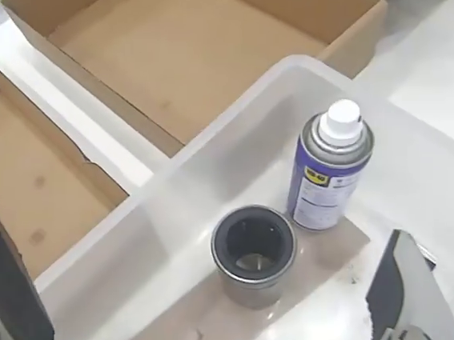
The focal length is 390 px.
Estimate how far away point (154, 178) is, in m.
0.23
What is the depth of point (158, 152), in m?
0.36
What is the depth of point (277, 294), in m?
0.27
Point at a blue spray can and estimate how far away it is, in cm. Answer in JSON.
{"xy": [329, 164], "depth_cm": 22.0}
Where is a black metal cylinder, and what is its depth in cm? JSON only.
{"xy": [252, 254], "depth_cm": 26.9}
